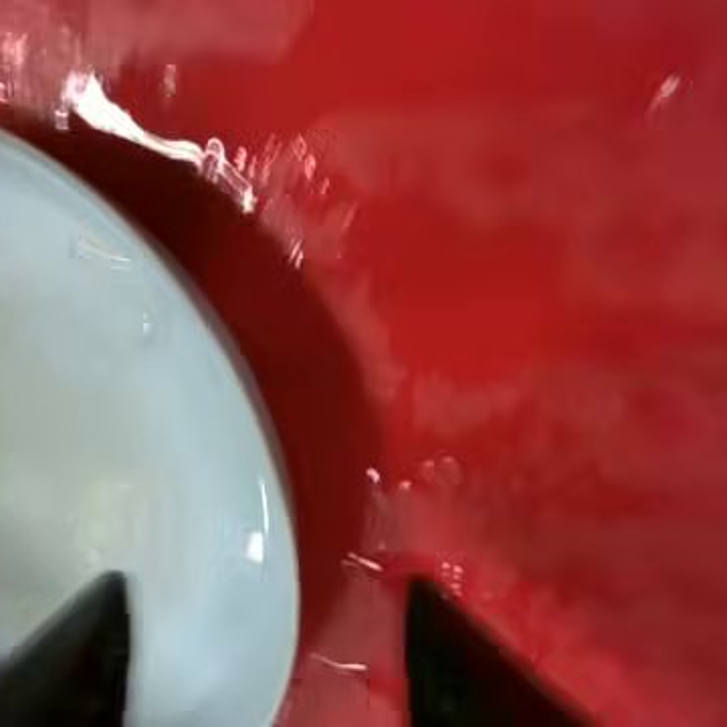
**Question:** How much should the claw move across and up or down to aim at the red tray near (558, 281)? Reply in plain English.
**Answer:** Aligning the claw with the red tray near (558, 281) in the end effector's frame takes 5.1 cm to the right and 3.6 cm up.

